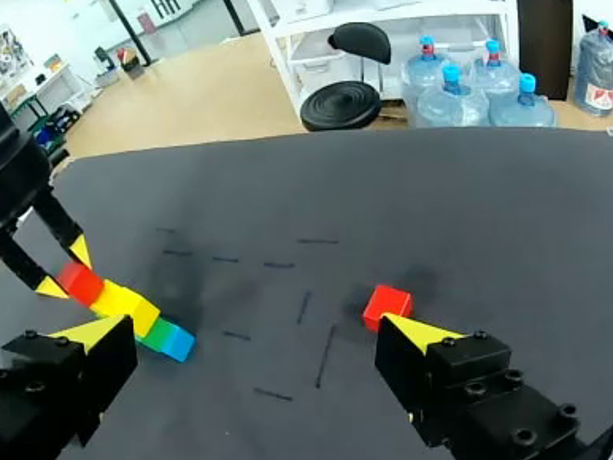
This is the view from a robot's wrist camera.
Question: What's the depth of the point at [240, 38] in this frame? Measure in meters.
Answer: 3.07 m

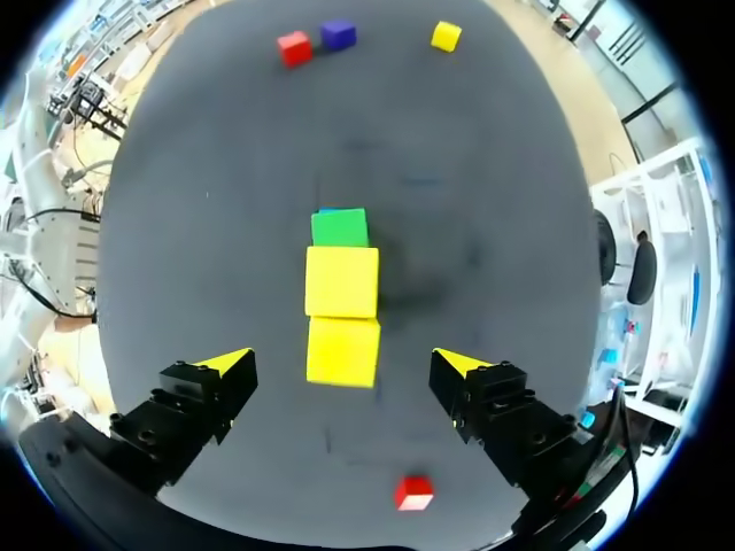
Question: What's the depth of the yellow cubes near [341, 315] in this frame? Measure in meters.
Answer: 0.10 m

